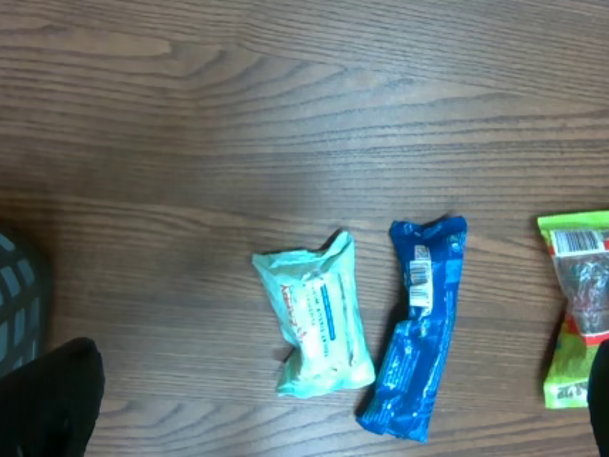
Query: Report fingertip-to-blue packet at (427, 244) range.
A. 19 cm
B. 13 cm
C. 28 cm
Result: C
Query: gripper pushed 8.8 cm where it points... still short of the snack bag at (306, 276)?
A. No
B. Yes
Result: B
Query: Going 14 cm along the direction the fingers point: short of the barcode label at (575, 242) still?
A. No
B. Yes
Result: B
